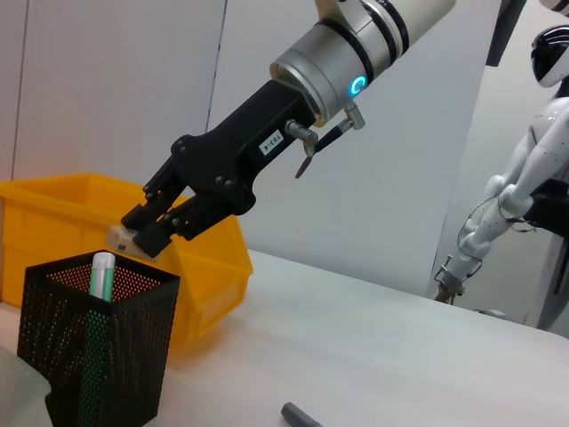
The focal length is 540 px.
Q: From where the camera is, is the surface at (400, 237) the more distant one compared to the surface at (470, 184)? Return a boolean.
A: false
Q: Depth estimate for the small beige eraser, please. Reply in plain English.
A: Around 409mm.
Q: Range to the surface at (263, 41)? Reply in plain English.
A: I'd say 841mm.
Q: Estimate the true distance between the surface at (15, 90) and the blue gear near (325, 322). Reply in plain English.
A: I can't answer that: there isn't a blue gear in the photo.
